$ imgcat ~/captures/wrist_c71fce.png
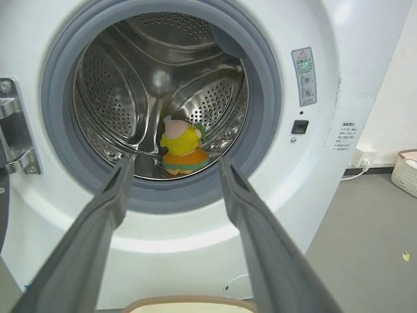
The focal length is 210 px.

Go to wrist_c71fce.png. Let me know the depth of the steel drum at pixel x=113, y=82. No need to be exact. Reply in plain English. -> Along the camera's viewing axis, the steel drum at pixel x=113, y=82 is 23 inches out.
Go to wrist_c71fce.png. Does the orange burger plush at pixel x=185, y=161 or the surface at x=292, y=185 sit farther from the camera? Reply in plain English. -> Between the orange burger plush at pixel x=185, y=161 and the surface at x=292, y=185, the greater distance from the camera belongs to the orange burger plush at pixel x=185, y=161.
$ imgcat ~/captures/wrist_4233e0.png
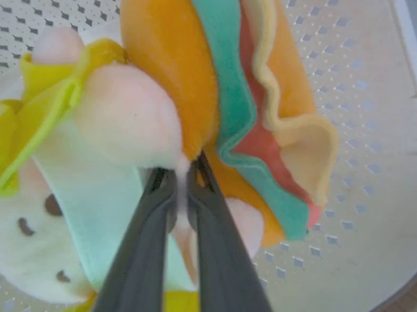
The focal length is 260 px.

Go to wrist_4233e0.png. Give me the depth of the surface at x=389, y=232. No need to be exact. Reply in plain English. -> From the look of it, the surface at x=389, y=232 is 6 inches from the camera.
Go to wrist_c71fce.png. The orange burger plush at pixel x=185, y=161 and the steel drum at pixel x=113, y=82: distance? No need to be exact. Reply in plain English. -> The estimated distance from the steel drum at pixel x=113, y=82 to the orange burger plush at pixel x=185, y=161 is 13 inches.
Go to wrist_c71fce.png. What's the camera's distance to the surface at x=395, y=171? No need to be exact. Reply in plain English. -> Looking through the camera, the surface at x=395, y=171 is about 45 inches away.
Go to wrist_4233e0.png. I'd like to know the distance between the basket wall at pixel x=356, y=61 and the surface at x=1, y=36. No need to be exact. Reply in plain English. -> The basket wall at pixel x=356, y=61 and the surface at x=1, y=36 are 9 inches apart.
